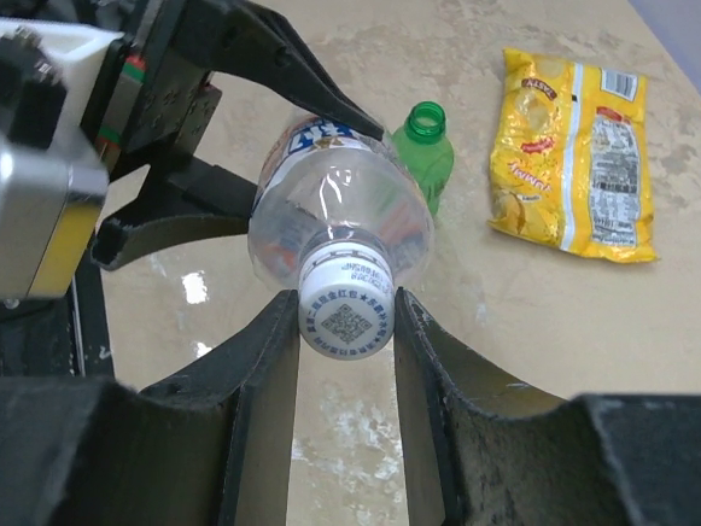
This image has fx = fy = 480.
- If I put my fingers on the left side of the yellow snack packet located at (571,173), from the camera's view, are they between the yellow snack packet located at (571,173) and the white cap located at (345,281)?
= yes
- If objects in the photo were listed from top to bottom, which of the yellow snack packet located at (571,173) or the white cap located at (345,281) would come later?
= the white cap
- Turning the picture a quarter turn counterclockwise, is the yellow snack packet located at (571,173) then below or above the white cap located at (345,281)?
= above
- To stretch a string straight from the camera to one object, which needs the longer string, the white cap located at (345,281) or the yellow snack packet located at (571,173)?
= the yellow snack packet
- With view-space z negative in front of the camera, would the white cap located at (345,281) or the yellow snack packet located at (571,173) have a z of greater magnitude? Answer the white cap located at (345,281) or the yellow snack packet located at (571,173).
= the yellow snack packet
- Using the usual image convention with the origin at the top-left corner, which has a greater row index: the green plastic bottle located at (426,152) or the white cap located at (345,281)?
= the white cap
